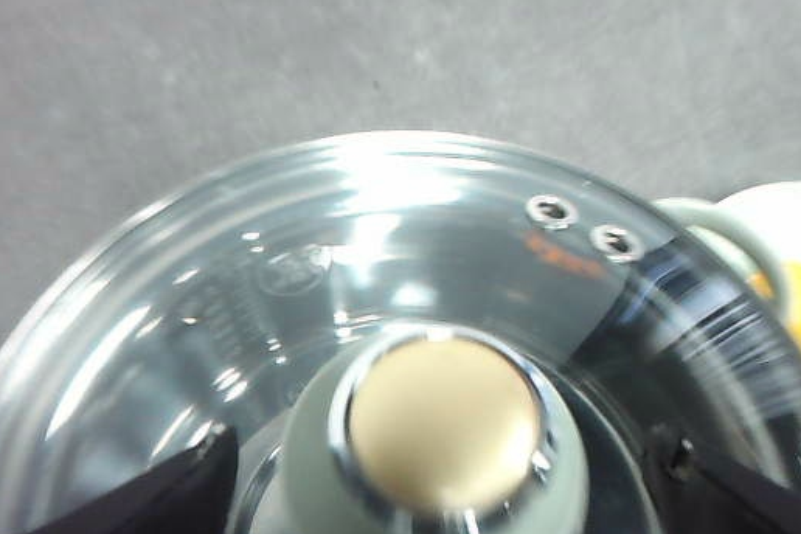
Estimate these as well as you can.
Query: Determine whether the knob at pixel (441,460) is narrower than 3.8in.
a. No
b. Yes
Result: b
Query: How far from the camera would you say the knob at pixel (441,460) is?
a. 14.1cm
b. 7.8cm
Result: a
